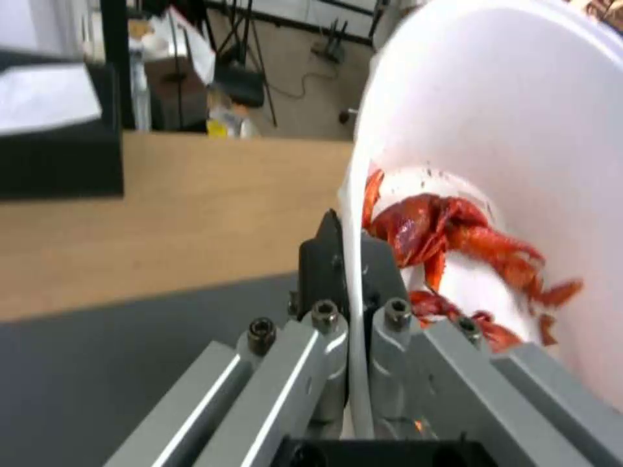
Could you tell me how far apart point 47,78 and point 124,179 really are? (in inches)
Point 124,179 lies at a distance from point 47,78 of about 5.2 inches.
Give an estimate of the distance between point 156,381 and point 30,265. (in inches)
The Euclidean distance from point 156,381 to point 30,265 measures 7.5 inches.
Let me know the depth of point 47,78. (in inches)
Point 47,78 is at a depth of 15.2 inches.
